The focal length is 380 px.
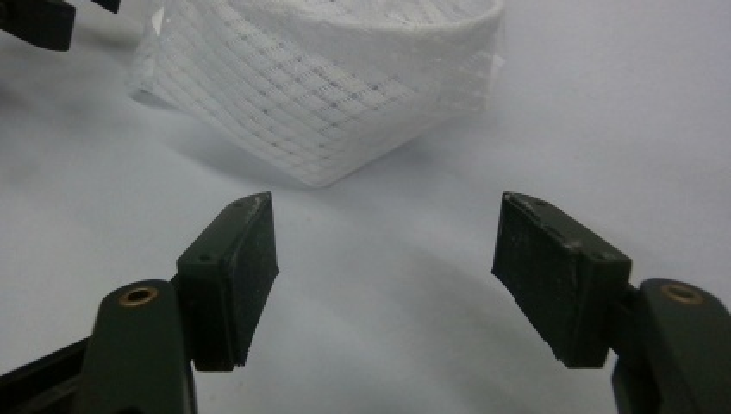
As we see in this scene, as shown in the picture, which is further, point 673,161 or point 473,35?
point 673,161

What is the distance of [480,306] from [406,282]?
0.027m

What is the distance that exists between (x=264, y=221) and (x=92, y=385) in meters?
0.046

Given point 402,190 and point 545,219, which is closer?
point 545,219

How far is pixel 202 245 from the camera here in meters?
0.072

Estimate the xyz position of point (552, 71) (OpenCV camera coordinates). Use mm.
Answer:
(88, -63, 175)

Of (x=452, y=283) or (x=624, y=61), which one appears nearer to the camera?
(x=452, y=283)

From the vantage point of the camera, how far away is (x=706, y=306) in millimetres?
62

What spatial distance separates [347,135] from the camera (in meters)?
0.142

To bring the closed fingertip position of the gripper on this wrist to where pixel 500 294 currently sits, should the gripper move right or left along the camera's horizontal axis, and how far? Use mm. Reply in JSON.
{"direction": "right", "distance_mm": 39}

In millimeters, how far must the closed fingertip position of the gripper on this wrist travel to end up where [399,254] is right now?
33

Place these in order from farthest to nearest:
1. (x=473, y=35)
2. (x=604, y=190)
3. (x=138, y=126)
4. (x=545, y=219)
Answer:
(x=138, y=126) → (x=604, y=190) → (x=473, y=35) → (x=545, y=219)

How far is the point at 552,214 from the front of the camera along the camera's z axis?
0.085 meters

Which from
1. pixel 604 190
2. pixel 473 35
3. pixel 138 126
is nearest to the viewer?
pixel 473 35

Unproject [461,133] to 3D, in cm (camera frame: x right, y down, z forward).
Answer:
(4.3, -3.2, 16.6)

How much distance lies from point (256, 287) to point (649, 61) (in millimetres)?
195

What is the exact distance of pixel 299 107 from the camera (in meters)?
0.136

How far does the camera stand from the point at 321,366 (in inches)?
5.04

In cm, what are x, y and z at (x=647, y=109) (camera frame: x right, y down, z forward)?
(12.0, -4.1, 15.7)

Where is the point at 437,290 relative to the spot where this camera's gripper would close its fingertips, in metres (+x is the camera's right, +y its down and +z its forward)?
(0.017, 0.024, 0.022)

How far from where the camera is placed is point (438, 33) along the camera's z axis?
0.111m

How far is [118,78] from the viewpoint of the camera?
22.2cm

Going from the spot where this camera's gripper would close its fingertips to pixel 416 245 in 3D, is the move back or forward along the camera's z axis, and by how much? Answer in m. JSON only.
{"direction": "forward", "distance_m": 0.032}

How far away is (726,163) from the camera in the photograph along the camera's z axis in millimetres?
141

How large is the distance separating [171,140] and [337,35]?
0.117 meters

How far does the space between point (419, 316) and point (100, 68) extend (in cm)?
24.1

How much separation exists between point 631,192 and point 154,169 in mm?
209
